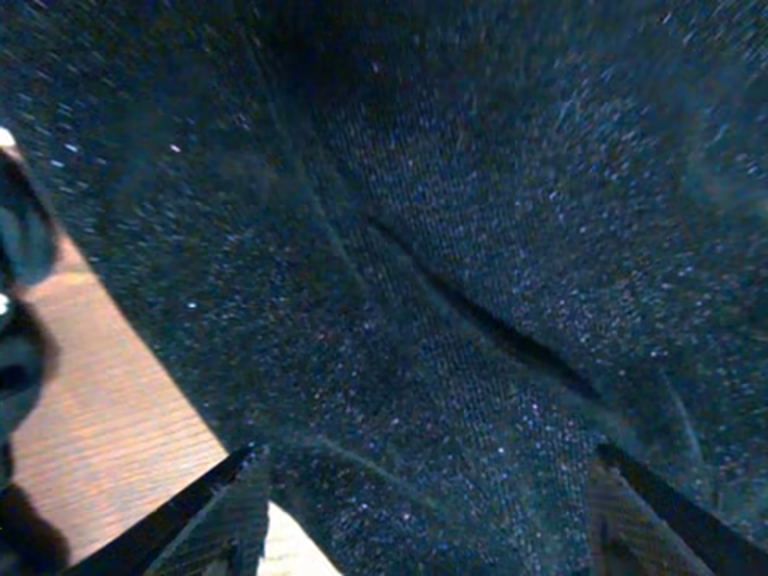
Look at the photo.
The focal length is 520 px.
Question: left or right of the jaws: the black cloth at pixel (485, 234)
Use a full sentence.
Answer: In this image, the black cloth at pixel (485, 234) sits on the gripper's right.

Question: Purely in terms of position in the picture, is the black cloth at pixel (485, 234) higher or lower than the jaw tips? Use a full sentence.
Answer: In the picture, the black cloth at pixel (485, 234) appears higher than the jaw tips.

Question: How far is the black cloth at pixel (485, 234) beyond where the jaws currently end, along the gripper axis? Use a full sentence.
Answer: The axial distance from the jaws to the black cloth at pixel (485, 234) is 6.6 inches.

